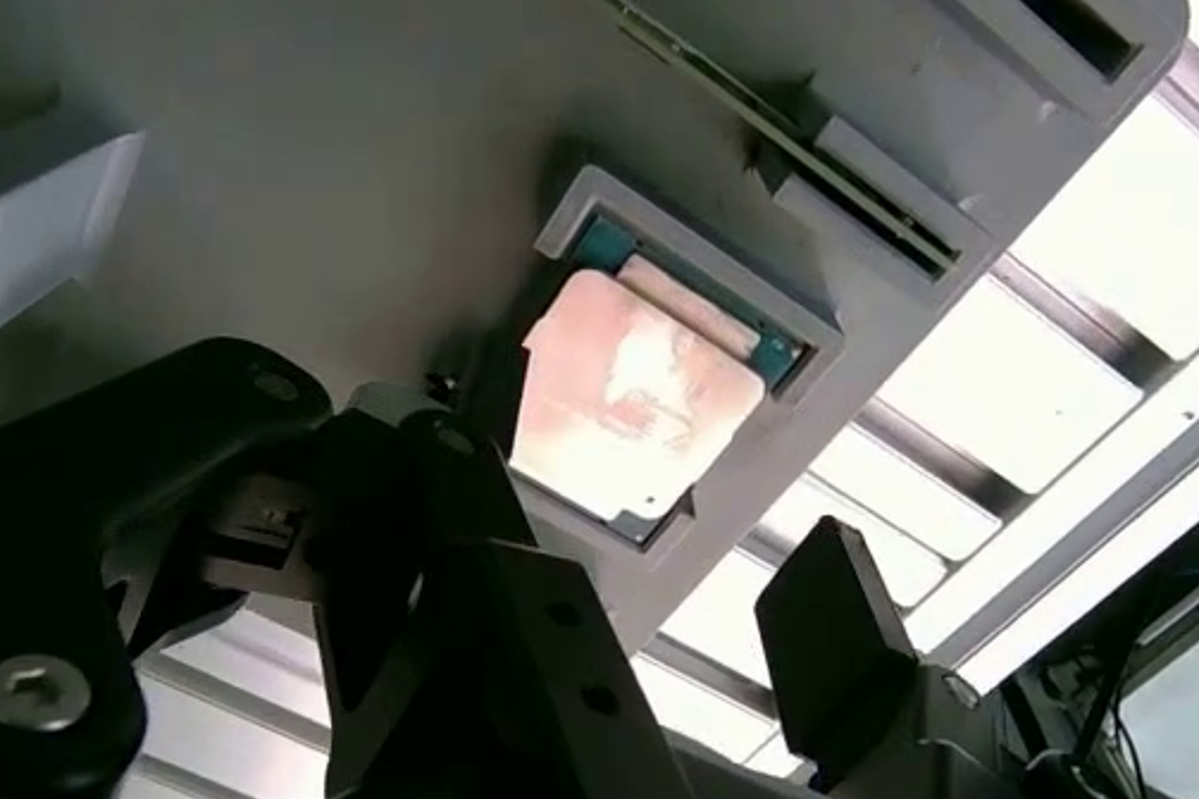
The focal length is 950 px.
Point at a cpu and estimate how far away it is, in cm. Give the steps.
Position in the image: (635, 389)
Opposite edges: (527, 349), (706, 468)
Apparent span = √((706 − 527)² + (468 − 349)²) = 215 px
True span ≈ 4.1 cm
Distance = focal length × true span ÷ apparent span = 950 × 4.1 ÷ 215 = 18.1 cm
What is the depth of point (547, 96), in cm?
16.1
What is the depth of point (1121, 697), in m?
1.200
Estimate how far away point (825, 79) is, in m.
0.158
